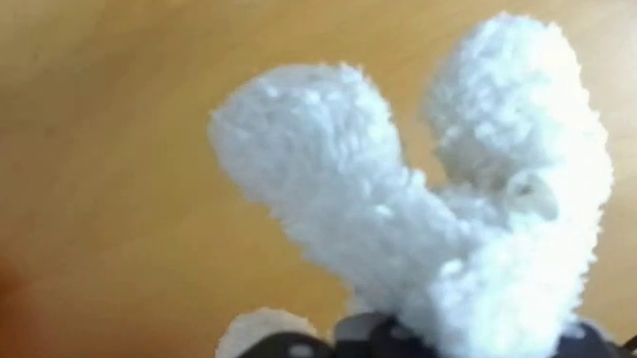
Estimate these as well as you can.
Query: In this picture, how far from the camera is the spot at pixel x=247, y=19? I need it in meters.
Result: 0.286 meters
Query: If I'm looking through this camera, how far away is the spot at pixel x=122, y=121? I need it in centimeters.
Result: 29.1 centimeters
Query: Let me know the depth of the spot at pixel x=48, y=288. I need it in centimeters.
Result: 30.4 centimeters
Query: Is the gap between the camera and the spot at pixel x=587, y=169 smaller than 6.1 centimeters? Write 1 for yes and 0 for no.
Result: 0
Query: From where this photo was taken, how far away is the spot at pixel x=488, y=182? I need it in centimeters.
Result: 13.3 centimeters
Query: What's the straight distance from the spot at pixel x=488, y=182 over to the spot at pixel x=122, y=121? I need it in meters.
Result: 0.196 meters
